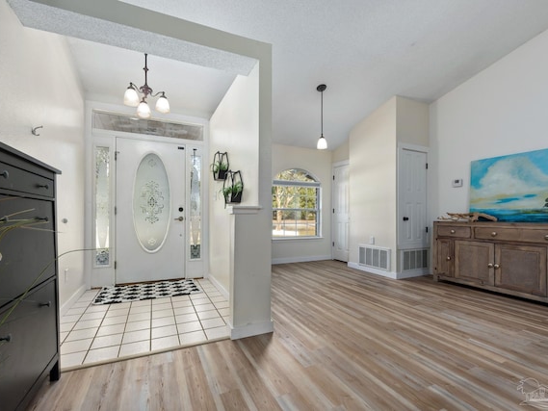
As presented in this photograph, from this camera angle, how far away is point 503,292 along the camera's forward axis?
335 cm

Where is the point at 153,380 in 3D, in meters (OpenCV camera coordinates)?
(-0.75, 1.09, 1.59)

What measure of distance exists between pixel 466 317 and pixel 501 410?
144cm

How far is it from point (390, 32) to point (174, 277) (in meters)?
4.25

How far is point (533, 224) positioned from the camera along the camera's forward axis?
3104mm

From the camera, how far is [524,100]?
361 centimetres

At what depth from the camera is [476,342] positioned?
215 centimetres

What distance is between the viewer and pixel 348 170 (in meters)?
5.55

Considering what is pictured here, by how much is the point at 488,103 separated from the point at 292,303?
13.2ft

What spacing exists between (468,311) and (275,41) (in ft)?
11.7

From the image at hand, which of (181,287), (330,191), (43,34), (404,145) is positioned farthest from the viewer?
(330,191)

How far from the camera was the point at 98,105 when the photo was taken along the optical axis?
11.3 feet

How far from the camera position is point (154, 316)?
2.54m

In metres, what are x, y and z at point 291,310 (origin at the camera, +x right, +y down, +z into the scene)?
(0.18, 1.12, 2.79)

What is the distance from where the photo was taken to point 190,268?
3943 millimetres

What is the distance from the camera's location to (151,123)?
379cm

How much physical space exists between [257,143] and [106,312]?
2.31m

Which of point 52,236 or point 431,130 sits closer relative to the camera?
point 52,236

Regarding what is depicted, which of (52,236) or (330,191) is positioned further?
(330,191)

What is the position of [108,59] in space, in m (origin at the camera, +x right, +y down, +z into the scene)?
(-1.92, -1.69, 2.92)

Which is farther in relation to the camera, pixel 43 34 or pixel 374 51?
pixel 374 51

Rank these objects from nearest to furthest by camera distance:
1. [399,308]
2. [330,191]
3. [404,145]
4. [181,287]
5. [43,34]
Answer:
1. [43,34]
2. [399,308]
3. [181,287]
4. [404,145]
5. [330,191]

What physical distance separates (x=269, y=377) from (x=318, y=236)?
4.27 metres
